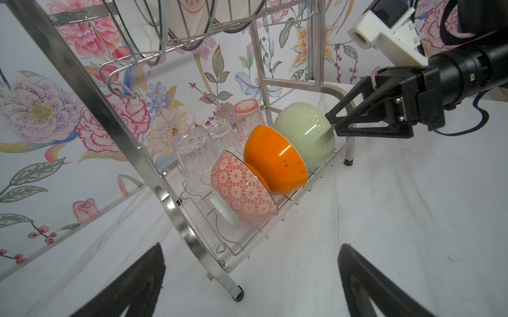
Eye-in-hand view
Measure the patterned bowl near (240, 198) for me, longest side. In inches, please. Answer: It's 3.7 in long.
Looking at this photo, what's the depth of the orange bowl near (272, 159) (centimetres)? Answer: About 24.2 cm.
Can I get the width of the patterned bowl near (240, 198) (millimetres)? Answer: Approximately 66 mm.
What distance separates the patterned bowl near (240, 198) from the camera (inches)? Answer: 8.5 in.
